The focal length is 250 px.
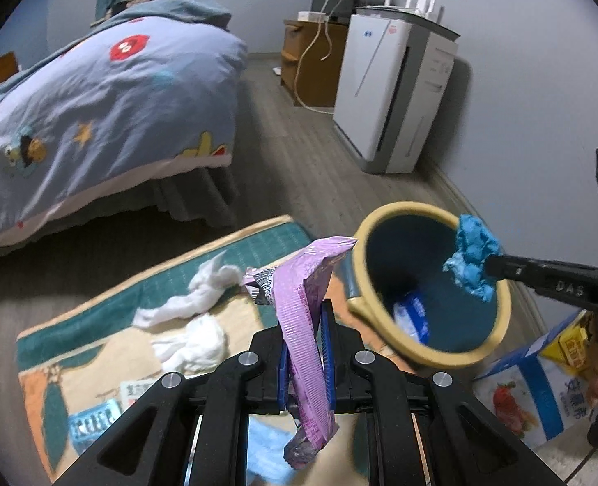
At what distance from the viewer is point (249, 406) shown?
60 millimetres

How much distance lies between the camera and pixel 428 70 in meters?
0.566

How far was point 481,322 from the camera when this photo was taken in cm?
30.0

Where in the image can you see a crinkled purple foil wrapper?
(308, 305)

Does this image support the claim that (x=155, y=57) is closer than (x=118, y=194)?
Yes

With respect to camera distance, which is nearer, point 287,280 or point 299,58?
point 287,280

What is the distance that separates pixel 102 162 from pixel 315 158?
0.729 m

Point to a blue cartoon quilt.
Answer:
(102, 99)

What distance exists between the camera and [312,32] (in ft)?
2.972

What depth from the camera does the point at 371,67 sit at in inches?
25.85

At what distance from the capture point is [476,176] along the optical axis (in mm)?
664

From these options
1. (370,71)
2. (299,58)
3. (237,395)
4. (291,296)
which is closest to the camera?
(237,395)

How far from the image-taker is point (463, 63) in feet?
1.815

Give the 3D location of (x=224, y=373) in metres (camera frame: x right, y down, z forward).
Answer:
(-0.023, 0.039, 0.066)

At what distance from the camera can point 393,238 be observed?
0.396 metres

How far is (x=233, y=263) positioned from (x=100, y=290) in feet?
1.548

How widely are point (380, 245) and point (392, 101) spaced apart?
539 millimetres

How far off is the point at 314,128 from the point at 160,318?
3.450 ft

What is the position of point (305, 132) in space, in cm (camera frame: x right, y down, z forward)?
(2.7, -48.4, 103.4)
